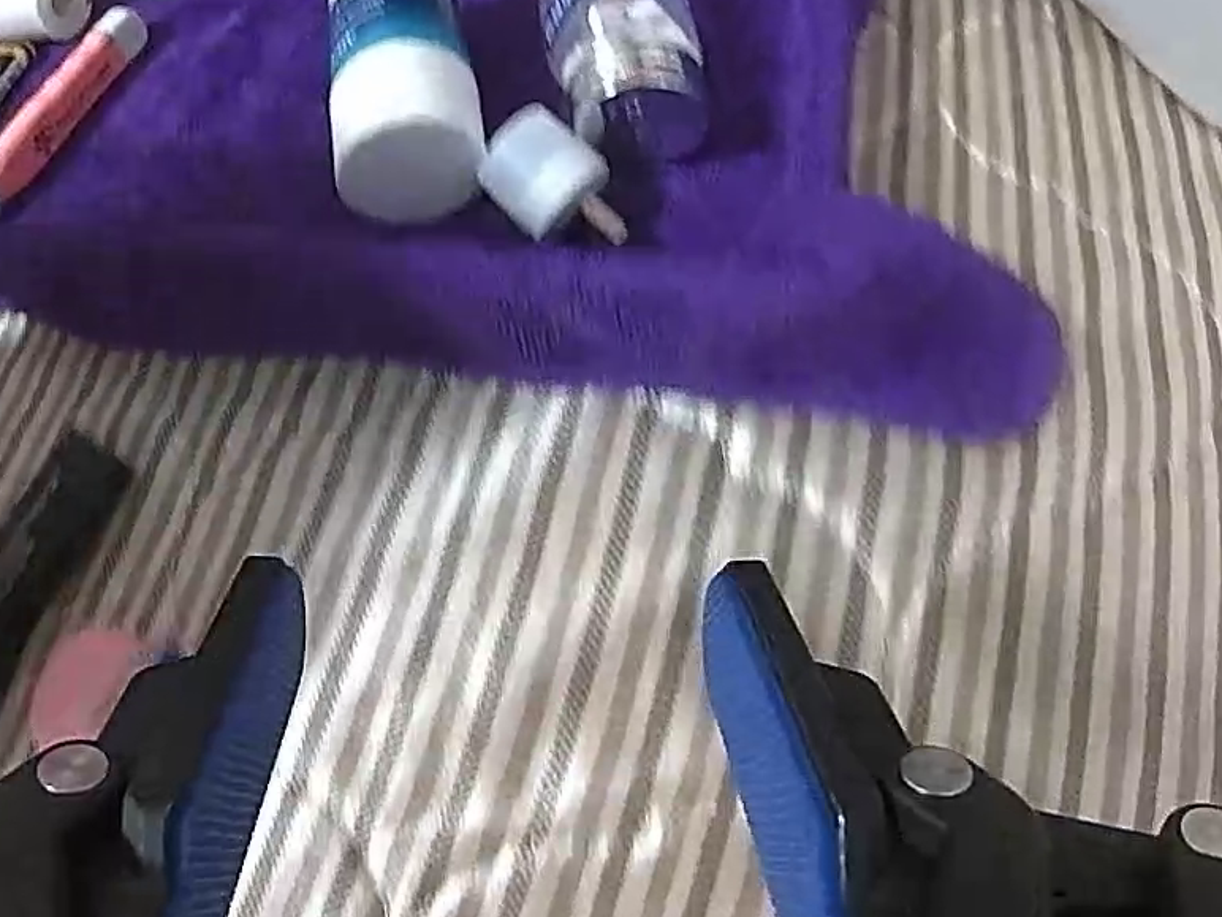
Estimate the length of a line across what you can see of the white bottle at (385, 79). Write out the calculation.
Real size ≈ 3.4 cm
Endpoints: (330, 84), (472, 73)
Size in pixels = sqrt((472 - 330)^2 + (84 - 73)^2) = 142 px
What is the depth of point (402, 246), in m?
0.189
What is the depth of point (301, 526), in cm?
20.3
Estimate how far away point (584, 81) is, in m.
0.216
